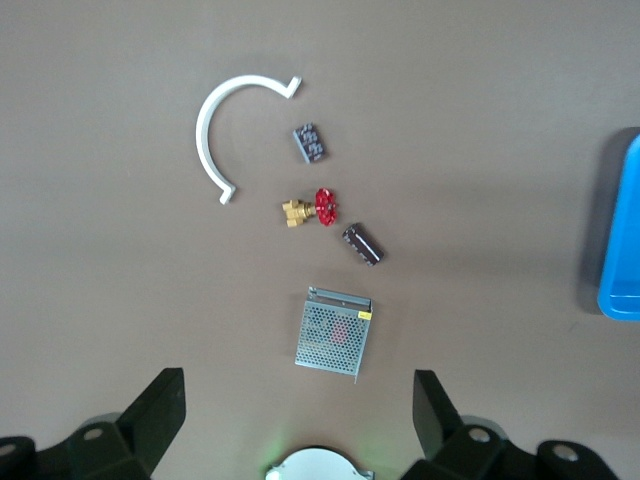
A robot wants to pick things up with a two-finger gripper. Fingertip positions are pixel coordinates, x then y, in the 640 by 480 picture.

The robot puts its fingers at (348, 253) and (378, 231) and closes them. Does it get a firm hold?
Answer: Yes

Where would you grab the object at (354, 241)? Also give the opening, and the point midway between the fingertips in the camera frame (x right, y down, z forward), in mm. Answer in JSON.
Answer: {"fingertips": [[351, 252], [375, 232]], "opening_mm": 46, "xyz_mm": [59, -3, 567]}

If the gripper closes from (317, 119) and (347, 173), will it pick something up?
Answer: No

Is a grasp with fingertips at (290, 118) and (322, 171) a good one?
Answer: Yes

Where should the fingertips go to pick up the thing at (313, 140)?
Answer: [[295, 150], [325, 135]]

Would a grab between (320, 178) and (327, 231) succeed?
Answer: Yes

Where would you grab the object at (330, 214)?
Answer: [[311, 207], [341, 203]]

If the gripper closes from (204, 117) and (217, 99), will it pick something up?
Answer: No

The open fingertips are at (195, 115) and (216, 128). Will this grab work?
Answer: Yes

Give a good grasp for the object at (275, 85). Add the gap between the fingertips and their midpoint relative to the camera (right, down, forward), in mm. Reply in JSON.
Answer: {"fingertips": [[201, 102], [220, 115]], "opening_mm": 32, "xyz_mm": [-155, -188, 535]}

